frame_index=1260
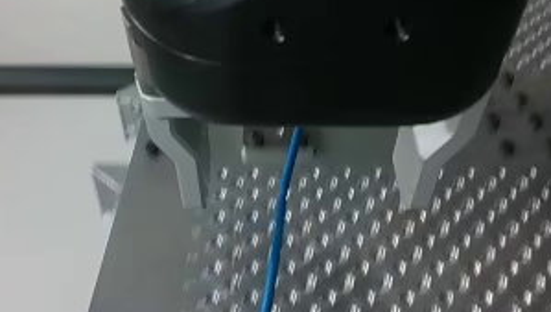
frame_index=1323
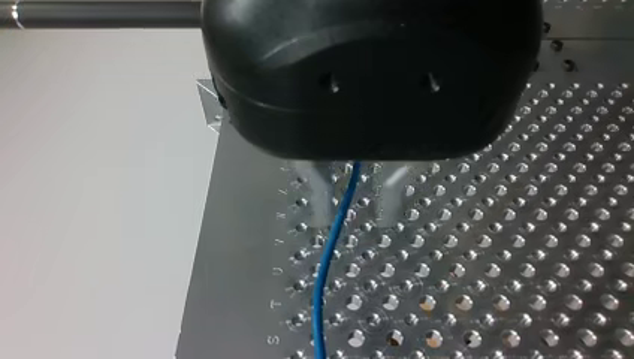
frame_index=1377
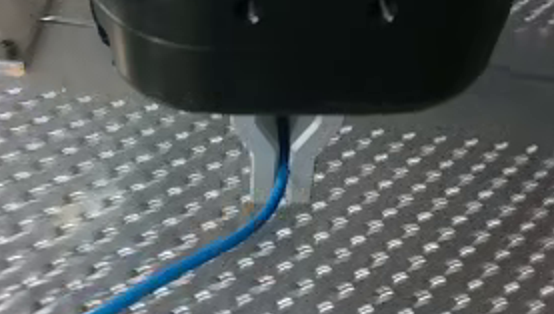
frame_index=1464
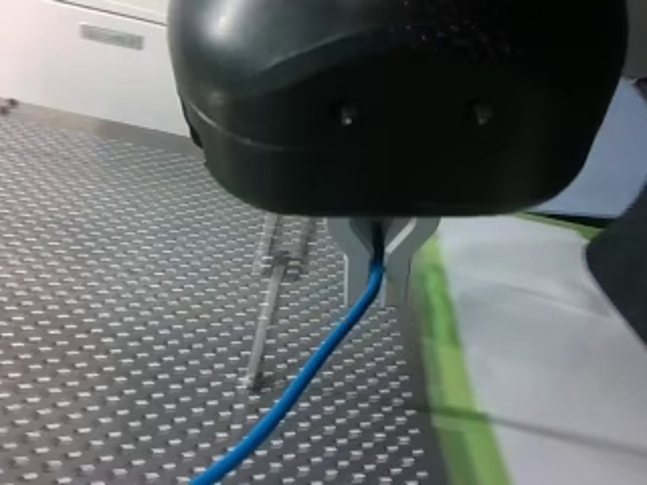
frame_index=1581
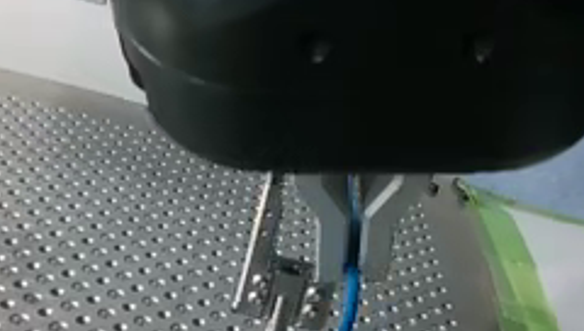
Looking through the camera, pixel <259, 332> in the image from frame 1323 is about 239 millimeters away.
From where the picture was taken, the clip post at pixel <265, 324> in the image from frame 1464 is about 454 millimeters away.
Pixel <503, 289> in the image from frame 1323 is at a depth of 255 millimeters.
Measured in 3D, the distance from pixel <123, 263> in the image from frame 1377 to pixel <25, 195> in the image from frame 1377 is 65 millimeters.
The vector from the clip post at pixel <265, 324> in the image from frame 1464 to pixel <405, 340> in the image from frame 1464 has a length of 177 millimeters.
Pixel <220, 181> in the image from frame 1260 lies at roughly 356 millimeters from the camera.
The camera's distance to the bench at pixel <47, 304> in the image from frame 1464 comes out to 506 millimeters.
